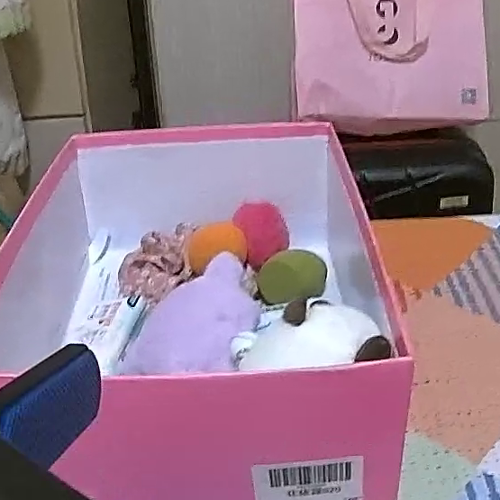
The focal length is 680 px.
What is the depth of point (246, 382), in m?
0.252
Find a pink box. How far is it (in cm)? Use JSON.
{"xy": [182, 453], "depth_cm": 26.7}
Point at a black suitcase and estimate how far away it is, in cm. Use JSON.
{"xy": [432, 172], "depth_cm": 103.9}
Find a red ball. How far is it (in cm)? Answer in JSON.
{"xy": [262, 221], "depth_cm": 49.5}
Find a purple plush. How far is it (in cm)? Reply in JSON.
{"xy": [187, 335], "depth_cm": 36.3}
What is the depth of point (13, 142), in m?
1.239
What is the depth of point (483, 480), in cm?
32.6
